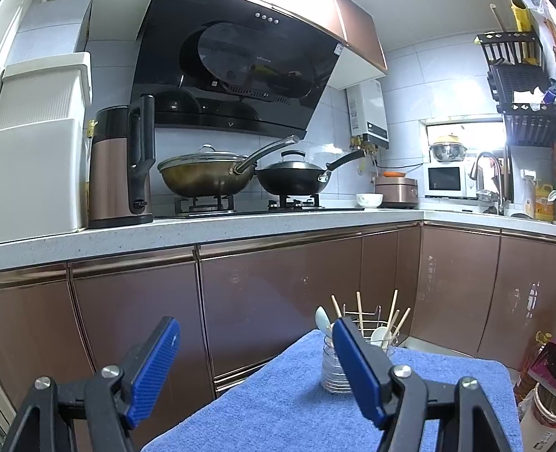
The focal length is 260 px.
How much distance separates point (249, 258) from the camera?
0.565 metres

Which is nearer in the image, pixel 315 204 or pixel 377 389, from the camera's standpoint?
pixel 377 389

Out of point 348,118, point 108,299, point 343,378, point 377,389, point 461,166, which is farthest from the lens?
point 348,118

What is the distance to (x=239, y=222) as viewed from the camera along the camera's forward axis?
53.6 centimetres

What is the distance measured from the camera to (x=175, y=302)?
0.462 m

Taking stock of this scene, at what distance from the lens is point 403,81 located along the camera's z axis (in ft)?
5.378

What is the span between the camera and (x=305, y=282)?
67.8 centimetres

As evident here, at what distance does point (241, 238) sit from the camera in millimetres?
548

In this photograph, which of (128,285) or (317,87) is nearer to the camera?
(128,285)

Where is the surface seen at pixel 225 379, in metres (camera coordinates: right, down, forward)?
(-0.123, 0.375, 0.538)

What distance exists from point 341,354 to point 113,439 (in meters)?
0.098

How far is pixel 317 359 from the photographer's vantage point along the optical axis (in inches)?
21.79

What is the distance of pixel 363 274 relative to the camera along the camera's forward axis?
85.5 centimetres

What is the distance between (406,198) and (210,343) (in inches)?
59.52

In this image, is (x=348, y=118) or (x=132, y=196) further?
(x=348, y=118)

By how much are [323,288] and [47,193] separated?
72.0 cm

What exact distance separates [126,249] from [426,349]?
1489 millimetres

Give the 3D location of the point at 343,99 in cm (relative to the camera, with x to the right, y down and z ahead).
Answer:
(47.7, -90.2, 163.2)

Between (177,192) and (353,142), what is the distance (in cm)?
132.5

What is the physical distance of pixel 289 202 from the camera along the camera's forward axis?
107.4 centimetres

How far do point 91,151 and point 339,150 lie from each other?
1.470 m

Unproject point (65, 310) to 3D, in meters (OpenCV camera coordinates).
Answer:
(-0.380, 0.143, 0.323)

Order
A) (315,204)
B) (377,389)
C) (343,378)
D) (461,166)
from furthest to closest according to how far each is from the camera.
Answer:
(461,166)
(315,204)
(343,378)
(377,389)
